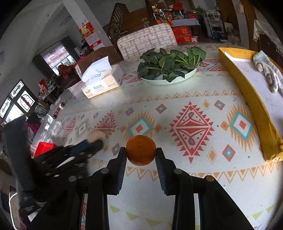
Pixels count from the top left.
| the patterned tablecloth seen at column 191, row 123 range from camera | 15.9 cm |
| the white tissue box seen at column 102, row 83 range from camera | 31.2 cm |
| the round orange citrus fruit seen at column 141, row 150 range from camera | 10.6 cm |
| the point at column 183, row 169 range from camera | 12.4 cm |
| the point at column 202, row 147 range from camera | 13.0 cm |
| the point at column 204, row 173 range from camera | 10.9 cm |
